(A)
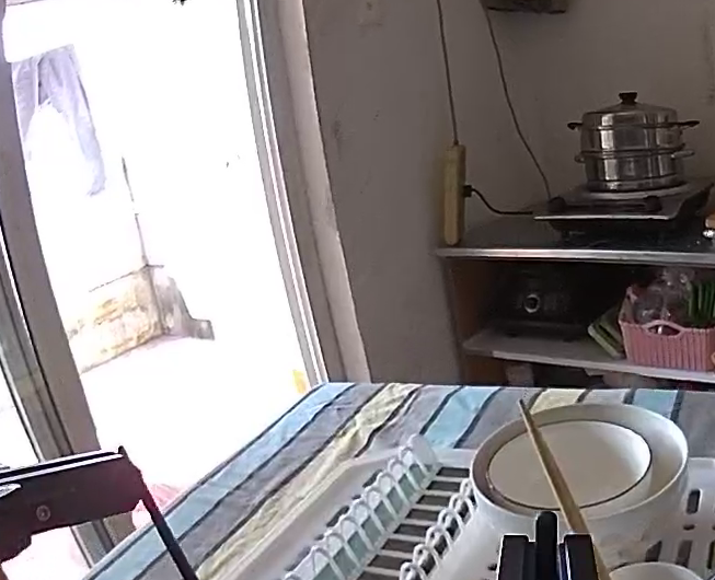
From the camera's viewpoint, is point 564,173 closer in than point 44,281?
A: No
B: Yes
A
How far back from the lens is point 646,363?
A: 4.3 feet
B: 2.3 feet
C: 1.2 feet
A
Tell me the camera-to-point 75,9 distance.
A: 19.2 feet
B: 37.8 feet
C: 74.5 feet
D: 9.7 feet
D
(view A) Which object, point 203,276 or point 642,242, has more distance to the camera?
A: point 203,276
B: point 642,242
A
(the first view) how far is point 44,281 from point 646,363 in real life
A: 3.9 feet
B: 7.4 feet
A
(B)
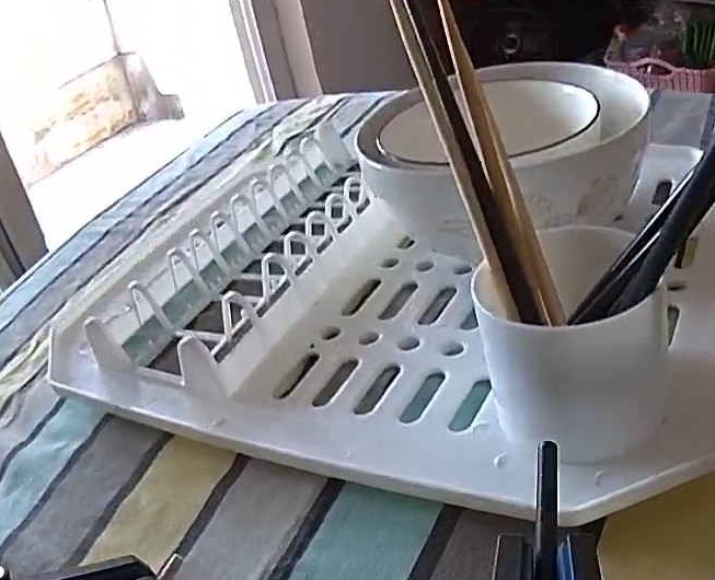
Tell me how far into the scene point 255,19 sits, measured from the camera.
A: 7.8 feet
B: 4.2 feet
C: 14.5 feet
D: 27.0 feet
B
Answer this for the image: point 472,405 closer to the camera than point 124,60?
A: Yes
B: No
A
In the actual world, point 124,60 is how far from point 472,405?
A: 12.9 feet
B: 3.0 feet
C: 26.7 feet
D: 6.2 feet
A
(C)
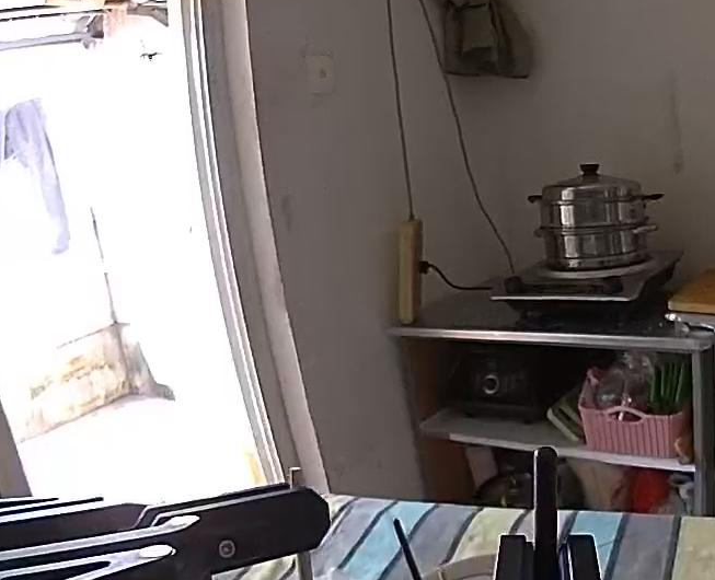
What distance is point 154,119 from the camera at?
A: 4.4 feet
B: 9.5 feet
B
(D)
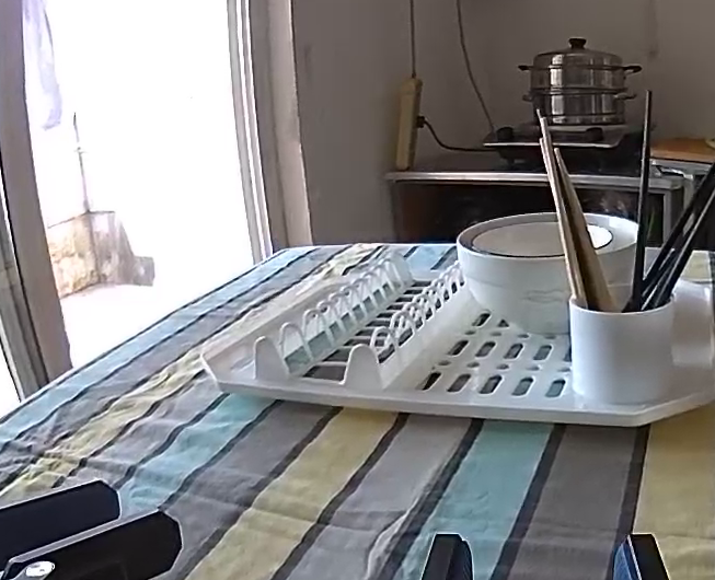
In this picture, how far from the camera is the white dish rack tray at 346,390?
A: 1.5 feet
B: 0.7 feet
A
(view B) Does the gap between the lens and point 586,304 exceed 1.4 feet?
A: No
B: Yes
A
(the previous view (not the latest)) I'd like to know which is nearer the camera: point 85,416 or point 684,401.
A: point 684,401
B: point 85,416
A
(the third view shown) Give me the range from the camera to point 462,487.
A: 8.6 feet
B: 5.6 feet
B
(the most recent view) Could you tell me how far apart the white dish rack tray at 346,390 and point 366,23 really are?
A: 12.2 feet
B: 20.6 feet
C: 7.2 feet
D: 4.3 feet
D
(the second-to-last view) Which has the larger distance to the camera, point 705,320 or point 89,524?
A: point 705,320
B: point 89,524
A
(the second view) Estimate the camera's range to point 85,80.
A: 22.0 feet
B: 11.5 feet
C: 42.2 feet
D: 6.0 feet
B
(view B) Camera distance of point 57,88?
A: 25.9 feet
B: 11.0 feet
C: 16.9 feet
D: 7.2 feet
B
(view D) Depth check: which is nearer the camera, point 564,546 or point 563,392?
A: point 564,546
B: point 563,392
A
